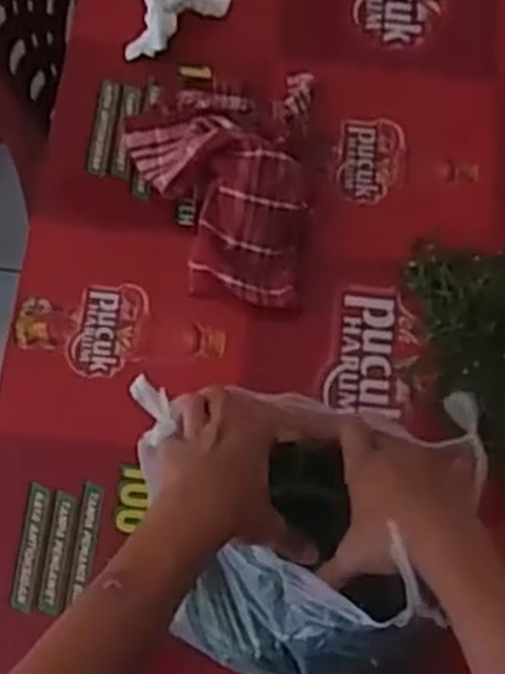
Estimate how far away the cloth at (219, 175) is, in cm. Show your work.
Edges: (289, 77), (289, 310)
Physical size ≈ 22.5 cm
Apparent size = 310 − 77 = 233 px
Focal length ≈ 890 px
Distance = focal length × physical size / apparent size = 890 × 22.5 / 233 = 85.9 cm
